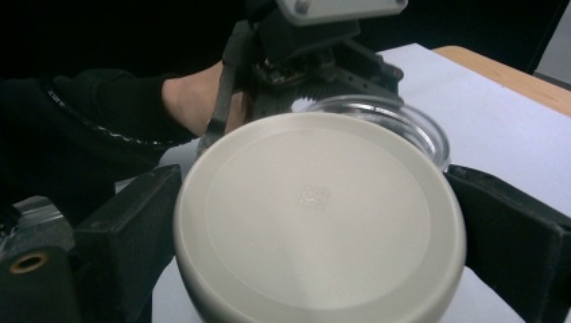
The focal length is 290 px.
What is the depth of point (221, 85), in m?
0.15
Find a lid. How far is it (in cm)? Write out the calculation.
Position in the image: (321, 218)
Endpoints: (174, 217), (462, 217)
Size in the image = 462 − 174 = 288 px
Physical size ≈ 7.2 cm
Depth = focal length × physical size ÷ size in the image = 290 × 7.2 ÷ 288 = 7.2 cm
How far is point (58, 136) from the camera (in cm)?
24.1
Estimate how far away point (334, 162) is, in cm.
8.5
